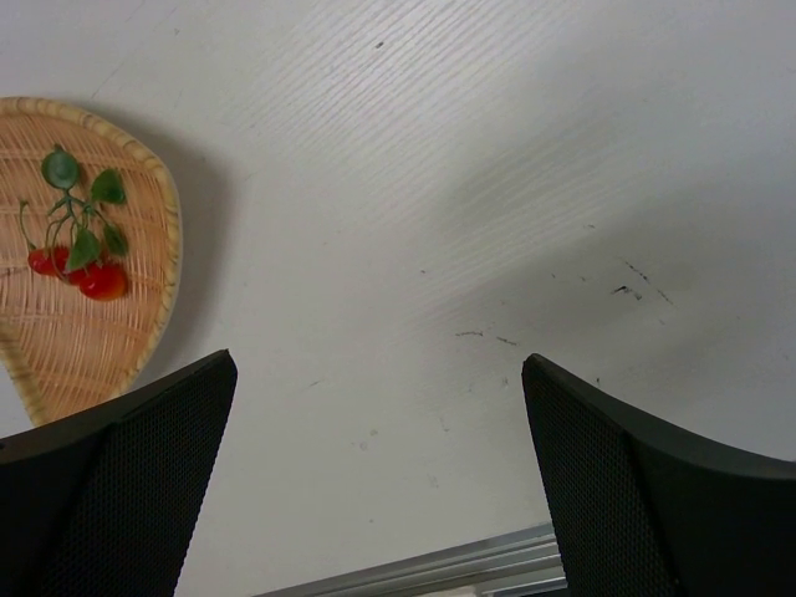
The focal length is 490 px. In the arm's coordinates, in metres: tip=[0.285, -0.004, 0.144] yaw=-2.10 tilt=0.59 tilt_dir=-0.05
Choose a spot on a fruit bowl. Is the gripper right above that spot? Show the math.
Fruit bowl: at (72, 348)
Spot straight below the gripper: (458, 253)
Offset right in the picture ≈ -0.274 m
Offset up in the picture ≈ -0.088 m
Picture right, in the arm's axes = (cos(yaw), sin(yaw)) = (cos(-2.10), sin(-2.10)) = (-0.505, -0.863)
Picture up, in the arm's axes = (-sin(yaw), cos(yaw)) = (0.863, -0.505)
Move = offset right × picture right + offset up × picture up = -0.274 × (-0.505, -0.863) + (-0.088) × (0.863, -0.505) = (0.062, 0.281) m
Target = tip + move = (0.285, -0.004) + (0.062, 0.281) = (0.347, 0.277) m
Distance to move = √(0.062² + 0.281²) = 0.288 m
Lined up (within 0.02 m)? 0.288 ≥ 0.02, so no
